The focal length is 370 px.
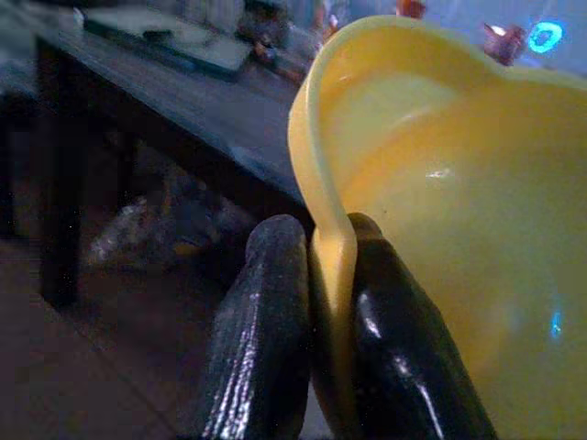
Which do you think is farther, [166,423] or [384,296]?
[166,423]

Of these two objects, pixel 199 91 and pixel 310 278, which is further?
pixel 199 91

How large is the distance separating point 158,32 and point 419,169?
0.691 metres

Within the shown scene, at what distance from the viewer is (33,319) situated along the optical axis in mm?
893

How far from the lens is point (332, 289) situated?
0.216ft

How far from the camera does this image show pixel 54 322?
904 mm

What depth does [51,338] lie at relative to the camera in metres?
0.873

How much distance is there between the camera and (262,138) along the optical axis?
477 millimetres

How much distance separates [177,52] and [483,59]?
2.056ft

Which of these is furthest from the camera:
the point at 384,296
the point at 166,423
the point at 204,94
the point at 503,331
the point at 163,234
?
the point at 163,234

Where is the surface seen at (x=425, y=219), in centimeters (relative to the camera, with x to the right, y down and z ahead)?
(4.7, 0.2, 13.3)

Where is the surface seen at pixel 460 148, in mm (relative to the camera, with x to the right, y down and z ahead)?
(61, -24, 135)

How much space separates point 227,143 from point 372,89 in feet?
1.125

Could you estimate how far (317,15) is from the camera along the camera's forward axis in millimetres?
918

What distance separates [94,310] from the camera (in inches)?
37.91

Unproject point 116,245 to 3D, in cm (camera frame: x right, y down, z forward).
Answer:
(-50.7, 8.9, 106.4)

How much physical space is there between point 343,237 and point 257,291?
1.8 cm

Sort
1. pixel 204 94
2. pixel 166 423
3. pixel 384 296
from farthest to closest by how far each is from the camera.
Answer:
pixel 166 423
pixel 204 94
pixel 384 296

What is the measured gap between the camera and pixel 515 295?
0.439 feet

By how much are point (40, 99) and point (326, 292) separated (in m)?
0.778

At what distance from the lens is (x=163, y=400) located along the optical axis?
2.802ft

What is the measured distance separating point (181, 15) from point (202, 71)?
64.2cm

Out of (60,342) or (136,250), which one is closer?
(60,342)
